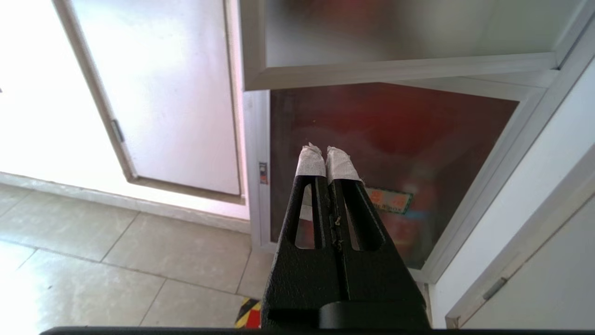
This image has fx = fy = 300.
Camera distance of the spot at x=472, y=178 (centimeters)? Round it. 76 cm
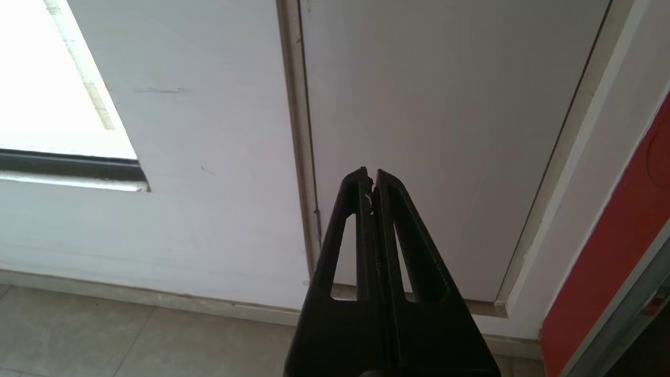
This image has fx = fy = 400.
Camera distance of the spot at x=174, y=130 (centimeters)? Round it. 87 cm
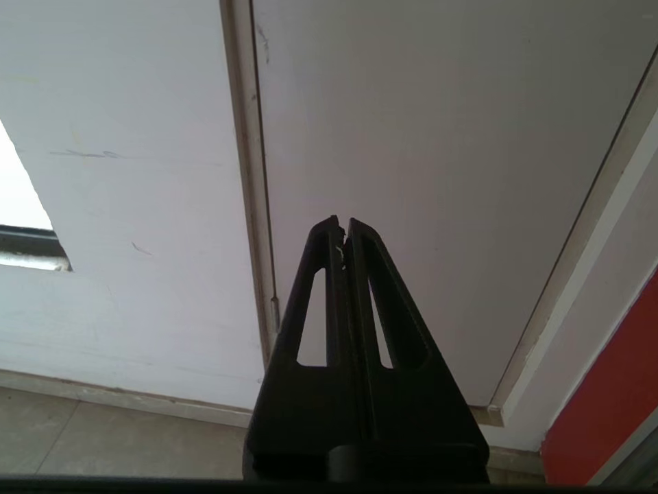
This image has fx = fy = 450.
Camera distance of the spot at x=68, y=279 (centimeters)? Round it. 92 cm
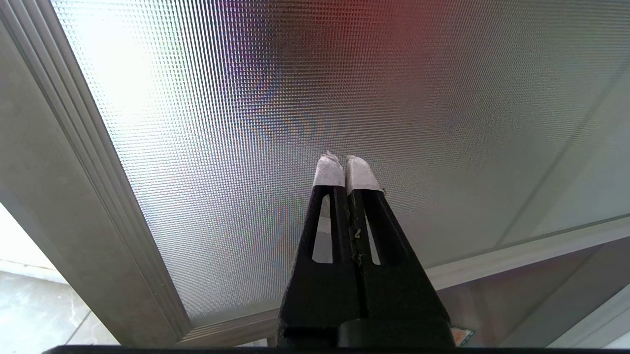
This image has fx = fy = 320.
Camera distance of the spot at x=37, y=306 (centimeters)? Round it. 113 cm
